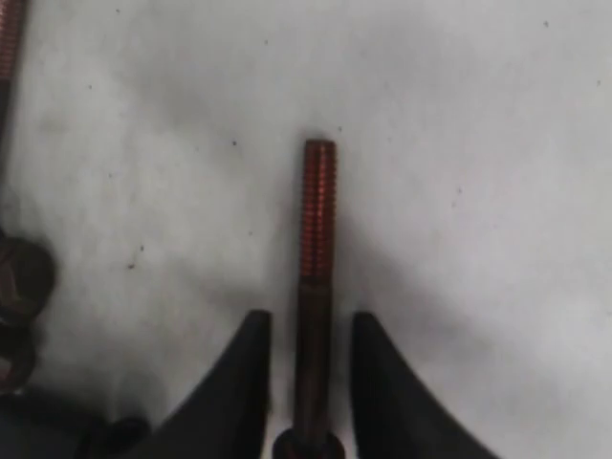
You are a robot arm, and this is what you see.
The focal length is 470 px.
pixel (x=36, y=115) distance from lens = 0.128 m
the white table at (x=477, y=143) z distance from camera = 0.115 m
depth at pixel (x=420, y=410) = 0.082 m
